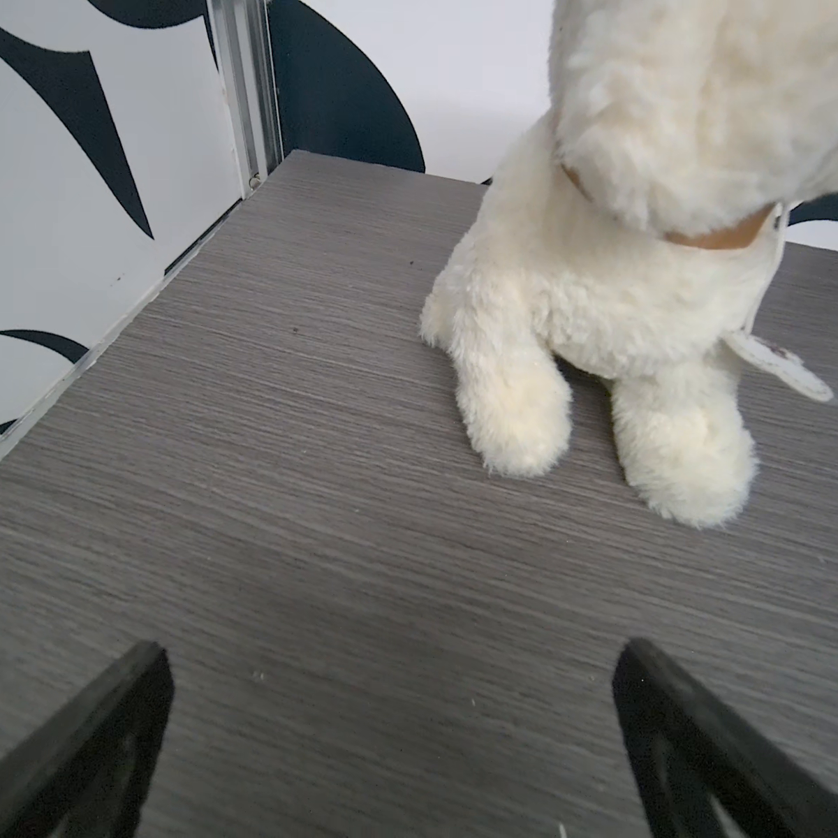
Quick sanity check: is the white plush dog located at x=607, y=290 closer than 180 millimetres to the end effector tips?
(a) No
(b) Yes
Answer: b
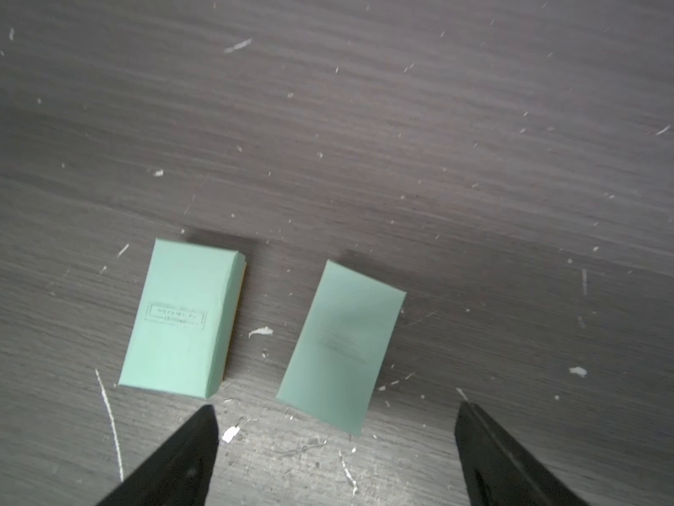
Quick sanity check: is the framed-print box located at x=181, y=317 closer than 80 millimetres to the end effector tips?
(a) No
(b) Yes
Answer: a
